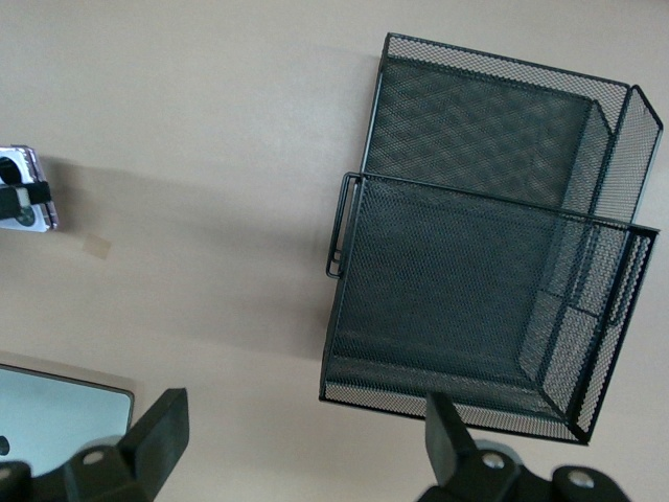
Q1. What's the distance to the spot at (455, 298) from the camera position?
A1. 48.9 centimetres

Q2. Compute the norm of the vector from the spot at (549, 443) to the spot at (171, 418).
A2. 55.5 centimetres

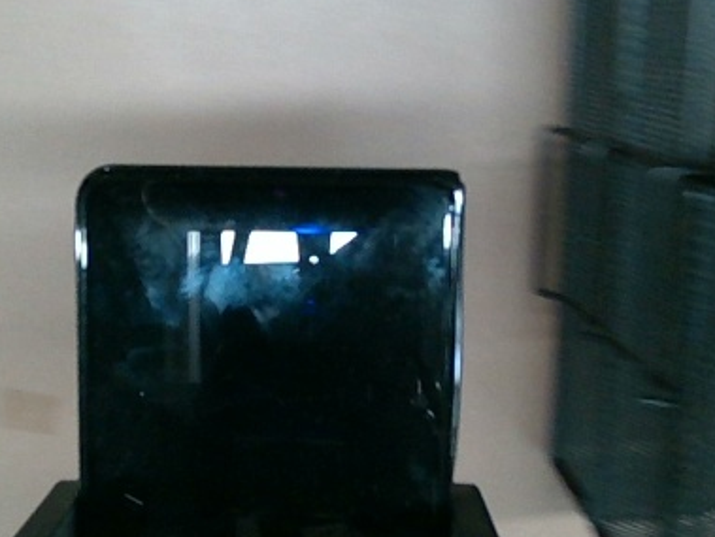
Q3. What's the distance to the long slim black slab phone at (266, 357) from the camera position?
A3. 13.5 centimetres

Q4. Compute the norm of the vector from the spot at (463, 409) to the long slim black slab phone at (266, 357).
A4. 30.0 centimetres

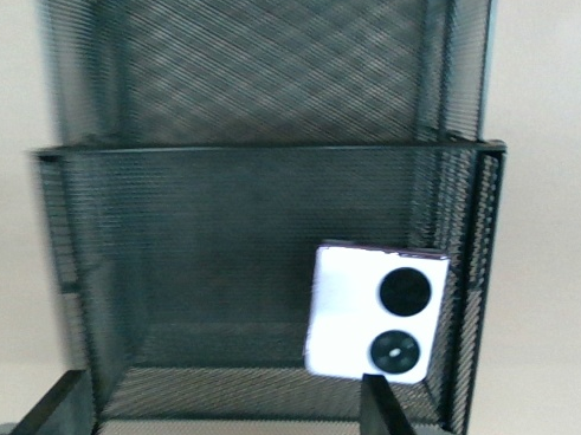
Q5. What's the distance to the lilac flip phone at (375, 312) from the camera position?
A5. 27.6 centimetres

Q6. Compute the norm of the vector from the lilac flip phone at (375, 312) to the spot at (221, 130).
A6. 19.8 centimetres

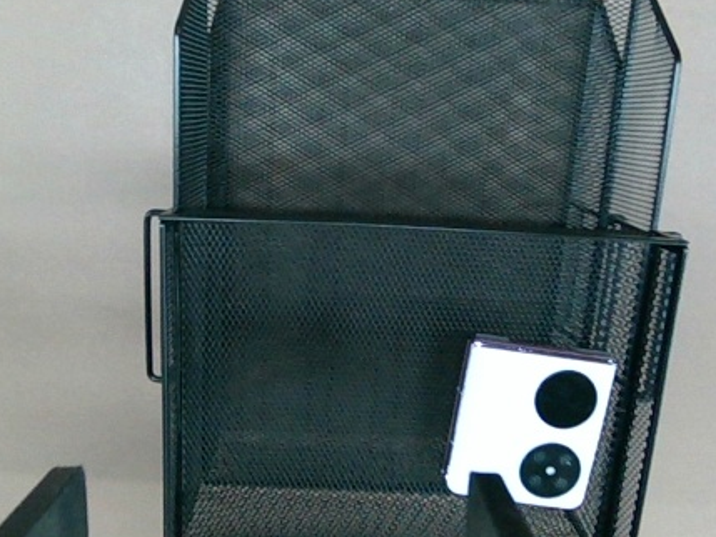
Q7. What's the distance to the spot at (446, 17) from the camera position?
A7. 42.1 centimetres

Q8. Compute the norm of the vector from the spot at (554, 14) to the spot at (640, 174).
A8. 14.0 centimetres

